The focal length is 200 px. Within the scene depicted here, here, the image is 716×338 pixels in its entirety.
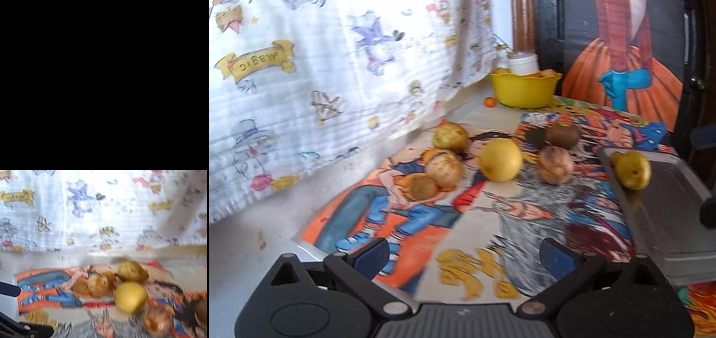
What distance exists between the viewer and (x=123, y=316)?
35.5cm

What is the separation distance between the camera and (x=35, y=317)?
0.30 m

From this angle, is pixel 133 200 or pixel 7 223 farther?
pixel 133 200

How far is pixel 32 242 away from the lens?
0.41 metres

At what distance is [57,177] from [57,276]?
0.21 metres

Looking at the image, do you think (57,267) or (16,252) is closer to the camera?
(16,252)

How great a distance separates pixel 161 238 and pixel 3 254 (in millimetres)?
393

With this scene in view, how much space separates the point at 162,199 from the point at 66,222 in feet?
0.72

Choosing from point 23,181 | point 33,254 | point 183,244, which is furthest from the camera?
point 183,244

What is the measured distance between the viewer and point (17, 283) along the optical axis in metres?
0.41

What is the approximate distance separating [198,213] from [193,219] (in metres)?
0.03

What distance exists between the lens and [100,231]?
42.5 centimetres

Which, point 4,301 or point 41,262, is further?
point 41,262

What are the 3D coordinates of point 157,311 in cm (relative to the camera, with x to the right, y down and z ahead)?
(8.6, 8.9, 30.8)

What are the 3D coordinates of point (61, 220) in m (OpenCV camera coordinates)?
(-0.083, -0.068, 0.398)

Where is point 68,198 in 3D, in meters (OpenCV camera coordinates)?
(-0.068, -0.109, 0.388)

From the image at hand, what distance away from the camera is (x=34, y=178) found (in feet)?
1.19

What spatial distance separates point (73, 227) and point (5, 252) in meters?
0.17

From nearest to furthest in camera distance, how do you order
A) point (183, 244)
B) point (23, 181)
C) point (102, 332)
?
1. point (102, 332)
2. point (23, 181)
3. point (183, 244)

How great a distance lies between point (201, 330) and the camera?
1.105 ft

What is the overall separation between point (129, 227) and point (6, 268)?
29.8 cm

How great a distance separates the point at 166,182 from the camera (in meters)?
0.43

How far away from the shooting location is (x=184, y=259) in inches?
24.18
